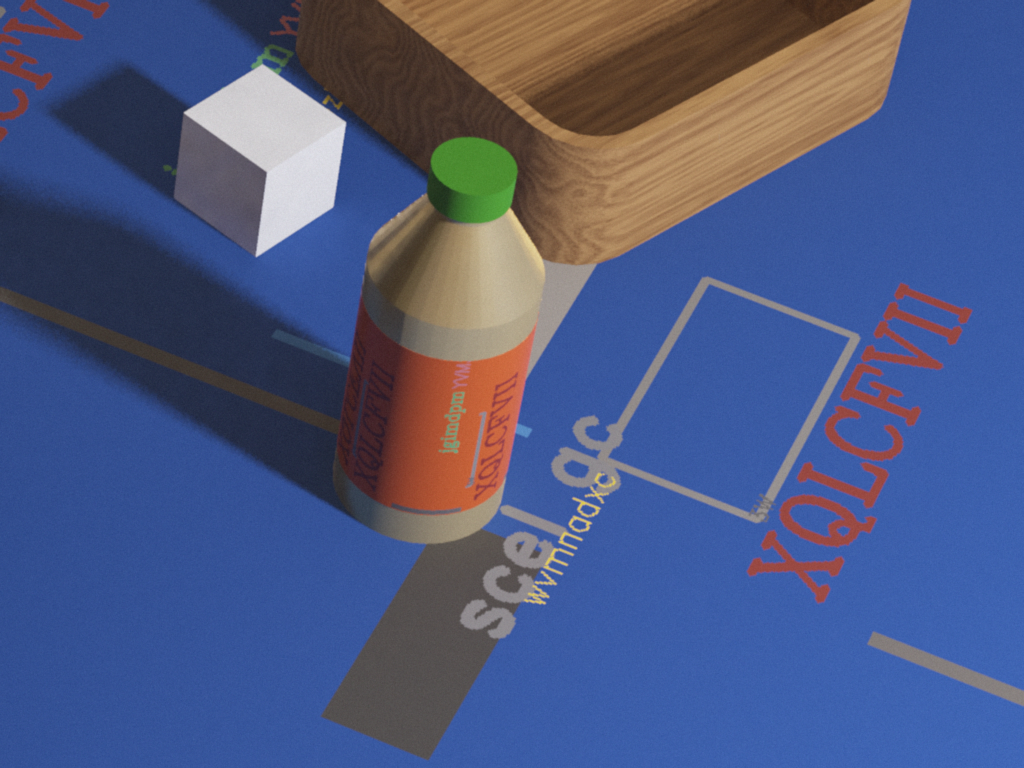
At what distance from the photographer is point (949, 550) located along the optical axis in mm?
1652

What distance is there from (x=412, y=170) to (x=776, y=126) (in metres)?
0.146

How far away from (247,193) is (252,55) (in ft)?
0.384

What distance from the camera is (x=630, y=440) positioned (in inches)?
65.76

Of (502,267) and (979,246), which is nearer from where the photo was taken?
(502,267)

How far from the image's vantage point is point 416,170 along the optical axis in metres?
1.762

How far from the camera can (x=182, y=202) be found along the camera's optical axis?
1.728 m

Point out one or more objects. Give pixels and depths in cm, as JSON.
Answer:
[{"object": "cube", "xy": [259, 160], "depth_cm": 168.7}]

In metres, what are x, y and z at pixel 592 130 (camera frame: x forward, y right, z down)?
(1.790, 0.032, -0.102)

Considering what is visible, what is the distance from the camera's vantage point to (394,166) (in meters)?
1.762

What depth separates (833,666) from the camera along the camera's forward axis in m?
1.602

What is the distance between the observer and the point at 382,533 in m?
1.617

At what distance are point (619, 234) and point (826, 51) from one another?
11.5cm

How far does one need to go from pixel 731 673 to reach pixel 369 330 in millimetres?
180

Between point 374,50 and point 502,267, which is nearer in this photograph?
point 502,267

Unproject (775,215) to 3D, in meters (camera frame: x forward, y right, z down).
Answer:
(1.773, 0.105, -0.067)

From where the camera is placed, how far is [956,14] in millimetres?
1881

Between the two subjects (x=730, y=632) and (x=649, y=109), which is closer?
(x=730, y=632)
